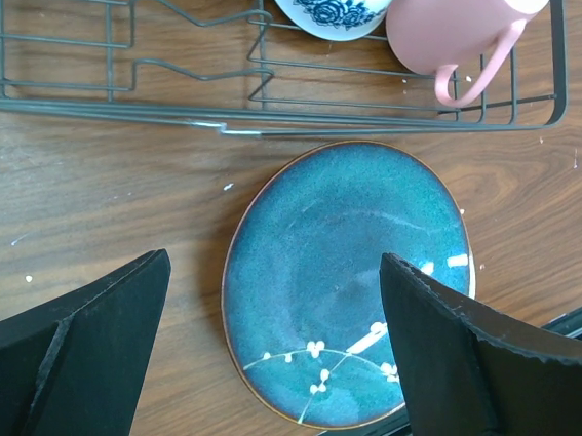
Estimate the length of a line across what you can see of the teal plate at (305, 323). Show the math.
Physical size: about 20.8 cm
Edge pixels: (265, 403), (417, 161)
Size in pixels = sqrt((417 - 265)^2 + (403 - 161)^2) = 286 px
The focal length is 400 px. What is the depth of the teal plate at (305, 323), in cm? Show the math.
Distance from the camera = focal length * physical size / size in pixels = 400 * 20.8 / 286 = 29.1 cm
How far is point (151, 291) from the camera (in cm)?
12.8
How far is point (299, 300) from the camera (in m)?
0.299
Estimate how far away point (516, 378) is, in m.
0.060
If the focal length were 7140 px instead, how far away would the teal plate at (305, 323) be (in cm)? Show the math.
Distance from the camera = focal length * physical size / size in pixels = 7140 * 20.8 / 286 = 519.3 cm
